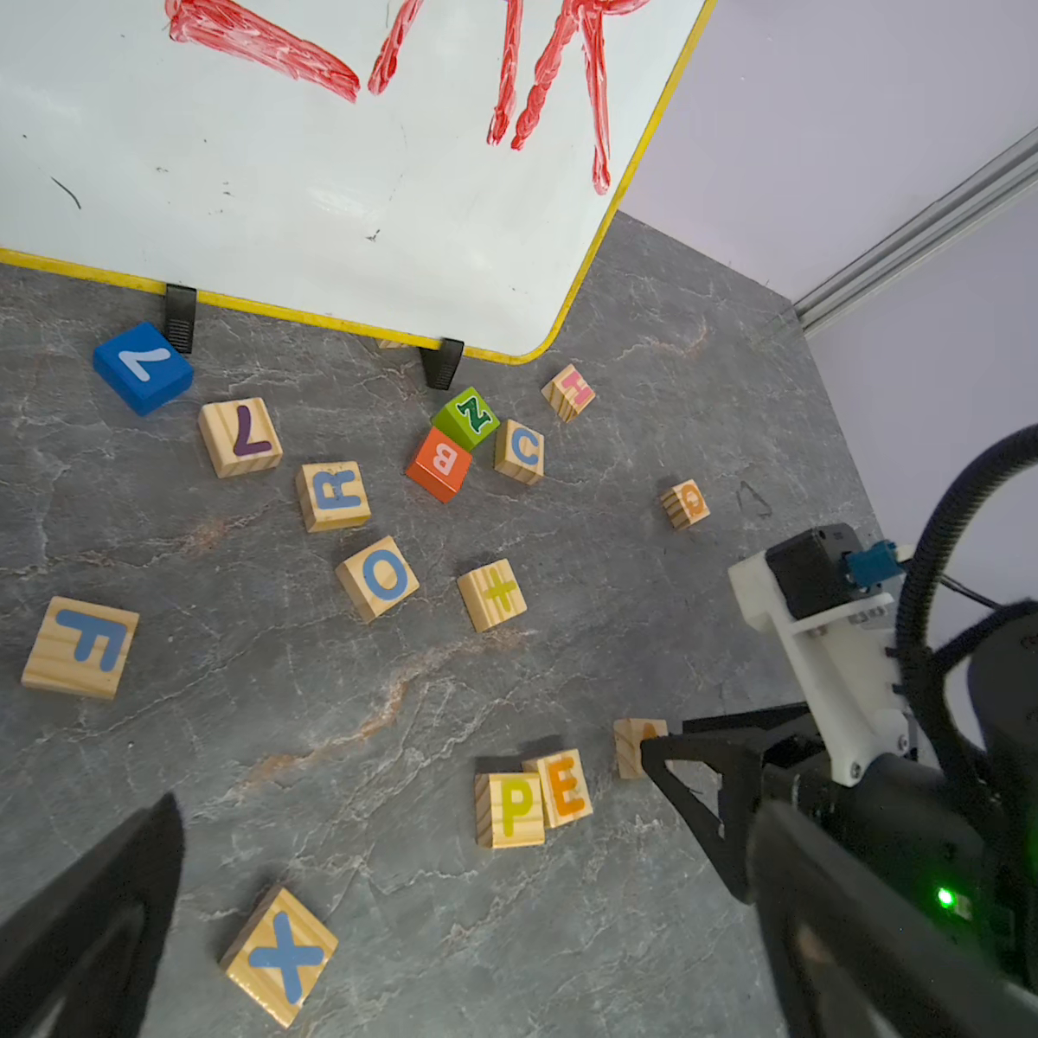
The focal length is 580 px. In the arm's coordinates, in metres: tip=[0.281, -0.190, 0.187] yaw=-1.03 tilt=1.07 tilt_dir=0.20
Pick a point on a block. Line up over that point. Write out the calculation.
Block: pixel (80, 650)
Spot straight below the gripper: (213, 852)
Error right in the picture ≈ -0.062 m
Error up in the picture ≈ 0.062 m
Picture right, in the arm's axes = (cos(yaw), sin(yaw)) = (cos(-1.03), sin(-1.03)) = (0.515, -0.857)
Picture up, in the arm's axes = (-sin(yaw), cos(yaw)) = (0.857, 0.515)
Move = error right × picture right + error up × picture up = -0.062 × (0.515, -0.857) + 0.062 × (0.857, 0.515) = (0.021, 0.085) m
Goal = tip + move = (0.281, -0.190) + (0.021, 0.085) = (0.302, -0.105) m
Distance to move = √(0.021² + 0.085²) = 0.088 m
Lined up already (within 0.02 m)? 0.088 ≥ 0.02, so no
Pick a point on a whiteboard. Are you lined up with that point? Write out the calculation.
Whiteboard: pixel (17, 131)
Spot straight below the gripper: (213, 852)
Error right in the picture ≈ -0.131 m
Error up in the picture ≈ 0.231 m
Picture right, in the arm's axes = (cos(yaw), sin(yaw)) = (cos(-1.03), sin(-1.03)) = (0.515, -0.857)
Picture up, in the arm's axes = (-sin(yaw), cos(yaw)) = (0.857, 0.515)
Move = error right × picture right + error up × picture up = -0.131 × (0.515, -0.857) + 0.231 × (0.857, 0.515) = (0.131, 0.231) m
Goal = tip + move = (0.281, -0.190) + (0.131, 0.231) = (0.412, 0.041) m
Distance to move = √(0.131² + 0.231²) = 0.266 m
Lined up (within 0.02 m)? 0.266 ≥ 0.02, so no
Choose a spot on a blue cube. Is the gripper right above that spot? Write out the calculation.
Blue cube: pixel (144, 369)
Spot straight below the gripper: (213, 852)
Error right in the picture ≈ -0.068 m
Error up in the picture ≈ 0.182 m
Picture right, in the arm's axes = (cos(yaw), sin(yaw)) = (cos(-1.03), sin(-1.03)) = (0.515, -0.857)
Picture up, in the arm's axes = (-sin(yaw), cos(yaw)) = (0.857, 0.515)
Move = error right × picture right + error up × picture up = -0.068 × (0.515, -0.857) + 0.182 × (0.857, 0.515) = (0.121, 0.152) m
Goal = tip + move = (0.281, -0.190) + (0.121, 0.152) = (0.402, -0.038) m
Distance to move = √(0.121² + 0.152²) = 0.194 m
Lined up (within 0.02 m)? 0.194 ≥ 0.02, so no
